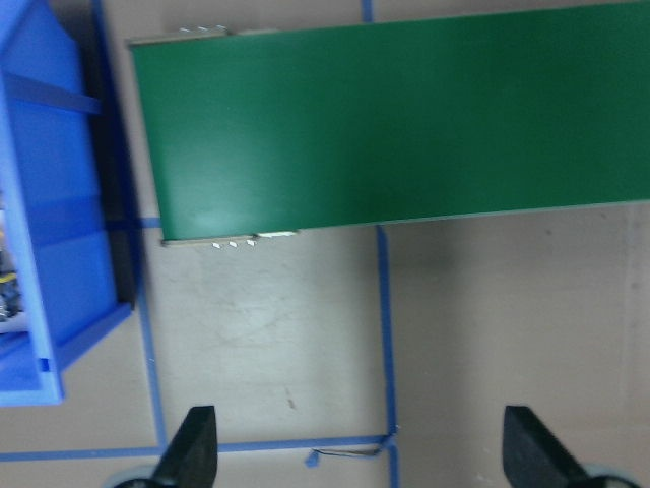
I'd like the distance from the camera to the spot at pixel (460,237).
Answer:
about 45.4 cm
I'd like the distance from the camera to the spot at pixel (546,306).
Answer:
about 46.7 cm
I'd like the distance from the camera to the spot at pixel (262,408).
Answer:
about 48.5 cm
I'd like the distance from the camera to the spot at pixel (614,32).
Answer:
about 36.0 cm
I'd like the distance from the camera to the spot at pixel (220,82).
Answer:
about 36.5 cm
